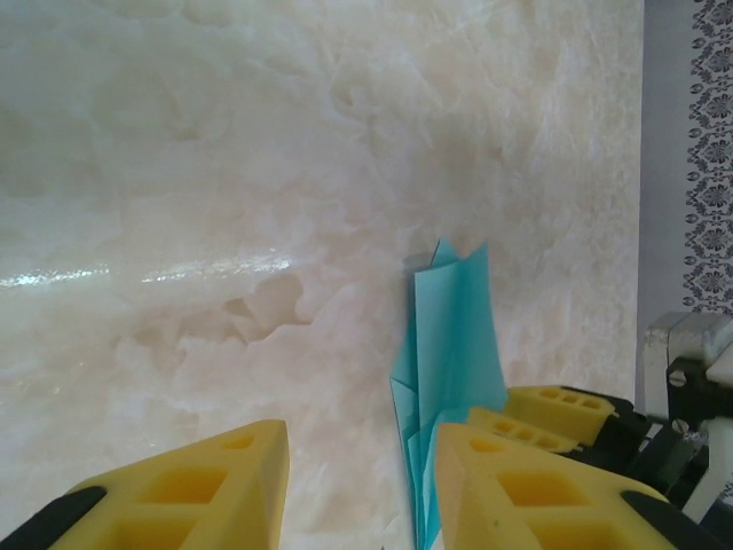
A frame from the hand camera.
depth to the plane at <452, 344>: 299 millimeters
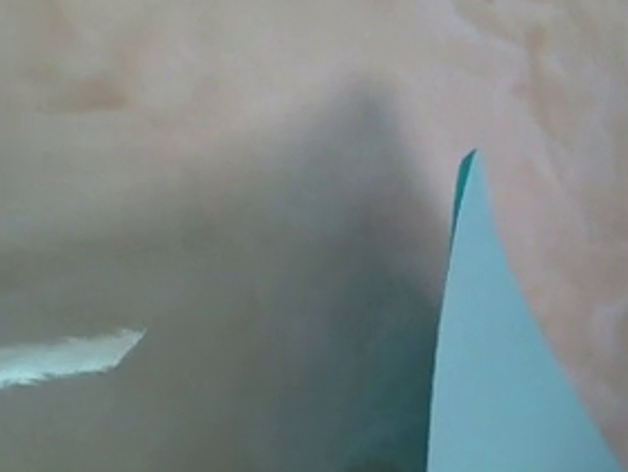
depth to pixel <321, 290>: 137 millimeters
